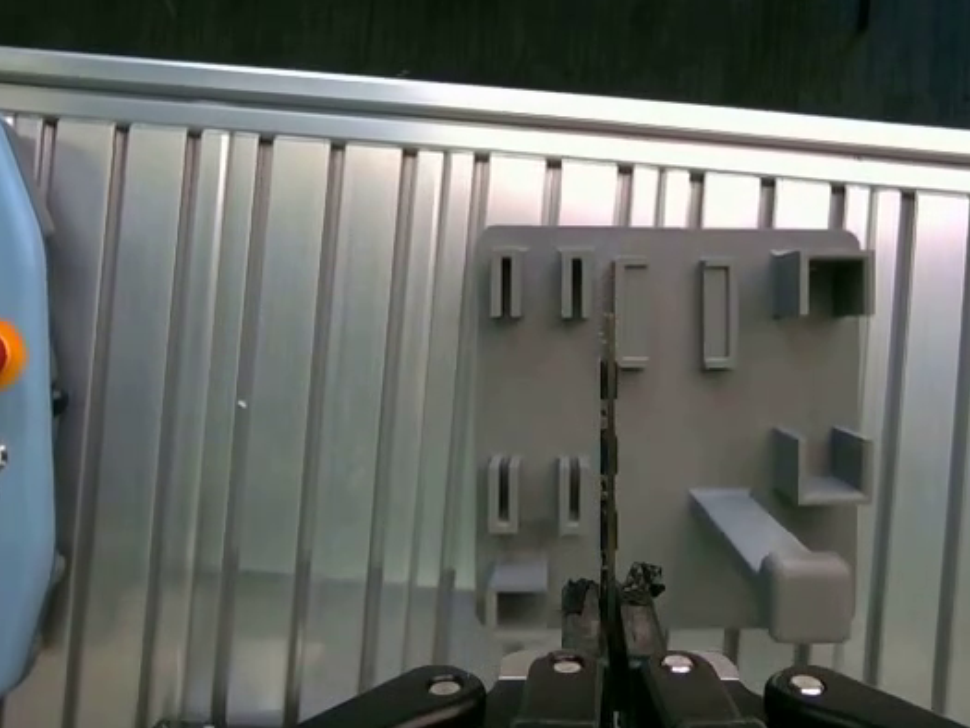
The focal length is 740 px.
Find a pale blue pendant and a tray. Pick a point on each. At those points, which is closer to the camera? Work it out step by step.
Pale blue pendant: pixel (8, 461), depth ≈ 35.3 cm
Tray: pixel (673, 405), depth ≈ 39.3 cm
Comparison: 35.3 < 39.3
Closer to the camera: pale blue pendant
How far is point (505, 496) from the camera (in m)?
0.38
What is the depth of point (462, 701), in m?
0.11
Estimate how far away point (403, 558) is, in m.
0.40
